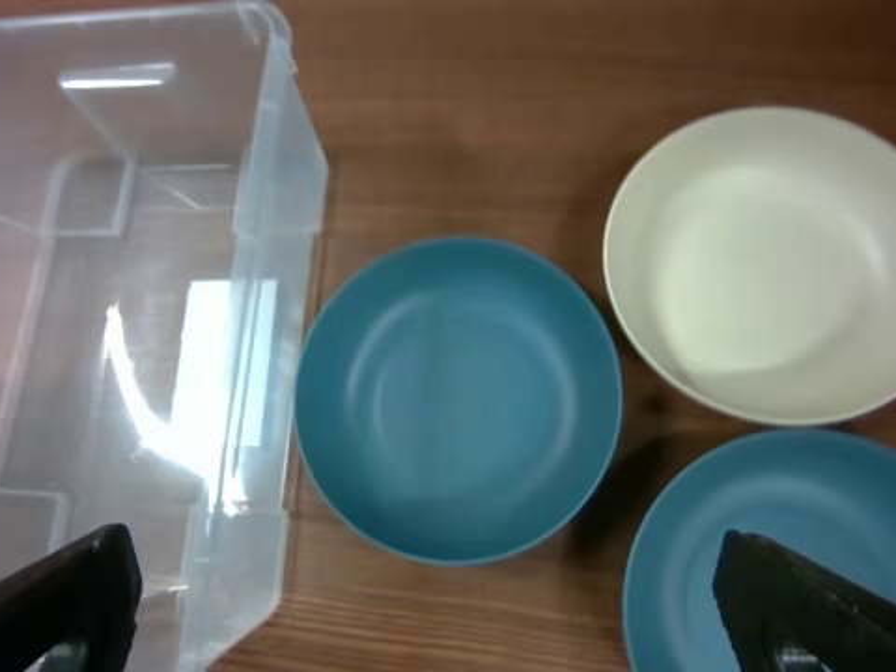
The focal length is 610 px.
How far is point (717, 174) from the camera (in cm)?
42.2
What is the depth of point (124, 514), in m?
0.427
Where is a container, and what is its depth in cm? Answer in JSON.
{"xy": [88, 174], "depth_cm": 50.6}
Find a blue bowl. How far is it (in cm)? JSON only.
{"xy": [458, 394], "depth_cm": 41.5}
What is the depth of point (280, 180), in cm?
35.5
